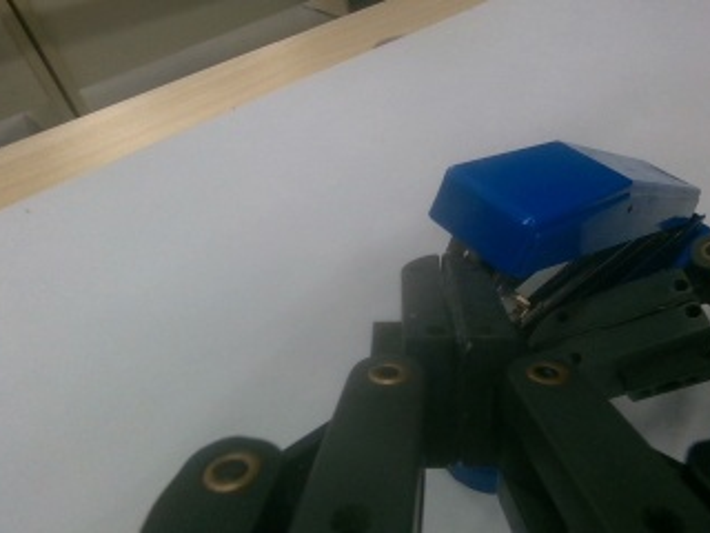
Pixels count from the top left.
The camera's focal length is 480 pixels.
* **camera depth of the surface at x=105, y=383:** 16.3 cm
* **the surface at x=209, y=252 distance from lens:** 19.9 cm
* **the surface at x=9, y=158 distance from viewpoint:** 29.7 cm
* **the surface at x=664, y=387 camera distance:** 9.7 cm
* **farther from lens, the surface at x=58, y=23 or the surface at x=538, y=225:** The surface at x=58, y=23
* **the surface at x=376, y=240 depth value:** 19.6 cm
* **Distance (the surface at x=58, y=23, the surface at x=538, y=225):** 137.9 cm
